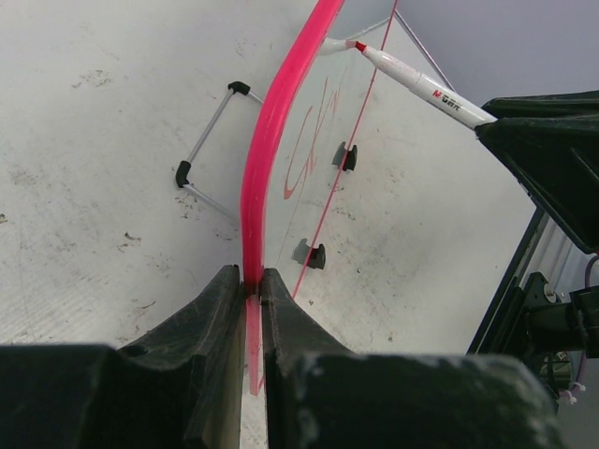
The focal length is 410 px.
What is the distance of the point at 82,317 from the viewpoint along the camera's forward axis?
0.29m

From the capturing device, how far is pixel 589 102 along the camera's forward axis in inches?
7.99

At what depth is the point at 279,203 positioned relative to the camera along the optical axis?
1.416 ft

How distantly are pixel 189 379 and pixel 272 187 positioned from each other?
388 mm

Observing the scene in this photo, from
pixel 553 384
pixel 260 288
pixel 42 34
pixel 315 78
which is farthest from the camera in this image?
pixel 553 384

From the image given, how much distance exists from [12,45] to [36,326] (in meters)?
0.24

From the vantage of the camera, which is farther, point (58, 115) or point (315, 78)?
point (315, 78)

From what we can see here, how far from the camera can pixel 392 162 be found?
557mm

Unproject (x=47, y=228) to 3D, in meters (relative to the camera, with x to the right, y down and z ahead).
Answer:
(-0.197, 0.003, 0.300)

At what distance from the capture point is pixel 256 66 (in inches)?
18.71

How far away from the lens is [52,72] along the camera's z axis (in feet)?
1.11

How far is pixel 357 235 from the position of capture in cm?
48.0

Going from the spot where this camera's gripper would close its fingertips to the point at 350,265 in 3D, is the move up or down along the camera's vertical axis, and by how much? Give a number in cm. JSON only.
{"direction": "down", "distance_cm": 2.7}

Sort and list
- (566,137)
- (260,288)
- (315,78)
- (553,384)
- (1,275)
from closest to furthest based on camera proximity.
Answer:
1. (260,288)
2. (566,137)
3. (1,275)
4. (315,78)
5. (553,384)

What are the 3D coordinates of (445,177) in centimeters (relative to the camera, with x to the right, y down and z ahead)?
(21.2, -6.9, 61.4)

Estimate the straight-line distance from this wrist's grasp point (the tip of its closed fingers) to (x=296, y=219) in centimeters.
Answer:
29.2

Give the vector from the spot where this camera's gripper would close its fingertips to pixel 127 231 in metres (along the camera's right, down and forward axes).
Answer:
(-0.129, -0.013, 0.186)

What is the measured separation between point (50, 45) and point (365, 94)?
0.39m

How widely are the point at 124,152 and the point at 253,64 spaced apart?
0.20 m

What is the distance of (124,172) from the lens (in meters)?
0.35

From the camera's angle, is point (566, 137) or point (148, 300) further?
point (148, 300)

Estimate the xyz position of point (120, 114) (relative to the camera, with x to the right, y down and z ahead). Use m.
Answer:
(-0.166, -0.102, 0.362)

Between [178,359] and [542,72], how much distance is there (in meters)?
0.79

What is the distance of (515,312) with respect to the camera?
58.6 cm

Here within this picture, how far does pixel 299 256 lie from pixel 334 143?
0.16 meters

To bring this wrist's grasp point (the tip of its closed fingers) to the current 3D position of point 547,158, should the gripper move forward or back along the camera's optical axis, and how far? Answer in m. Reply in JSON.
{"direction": "forward", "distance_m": 0.050}

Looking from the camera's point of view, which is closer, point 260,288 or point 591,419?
point 260,288
